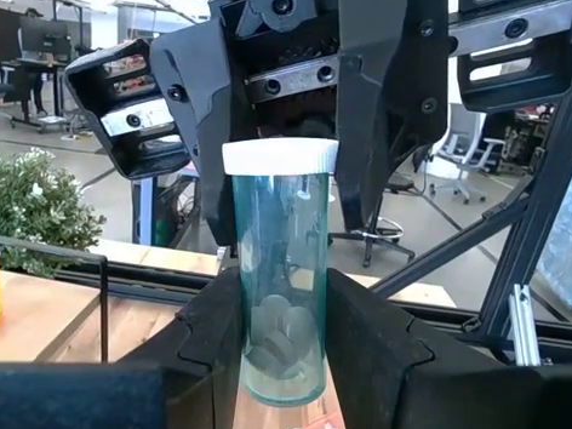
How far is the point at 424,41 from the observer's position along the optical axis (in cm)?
14.4

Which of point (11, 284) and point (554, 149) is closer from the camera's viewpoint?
point (11, 284)

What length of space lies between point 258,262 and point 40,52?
5955mm

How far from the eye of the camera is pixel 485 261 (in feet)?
9.880

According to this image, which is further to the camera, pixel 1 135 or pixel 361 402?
pixel 1 135

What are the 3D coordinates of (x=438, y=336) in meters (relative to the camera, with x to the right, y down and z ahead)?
(0.027, 0.021, 0.071)

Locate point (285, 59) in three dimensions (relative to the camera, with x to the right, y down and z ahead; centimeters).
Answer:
(-0.1, -6.1, 15.5)

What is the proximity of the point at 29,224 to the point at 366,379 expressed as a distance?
18.64 inches

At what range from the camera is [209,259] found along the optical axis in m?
0.744

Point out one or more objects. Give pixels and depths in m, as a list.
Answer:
- green bottle (281,276): 0.090 m

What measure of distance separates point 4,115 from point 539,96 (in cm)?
628.5

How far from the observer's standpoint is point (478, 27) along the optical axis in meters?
0.145

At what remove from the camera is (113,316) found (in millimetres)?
544

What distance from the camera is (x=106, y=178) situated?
11.814 ft

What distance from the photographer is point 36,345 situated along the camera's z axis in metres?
0.262

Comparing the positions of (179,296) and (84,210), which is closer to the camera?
(84,210)

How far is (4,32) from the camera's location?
4460mm

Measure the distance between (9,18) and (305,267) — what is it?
19.699 feet
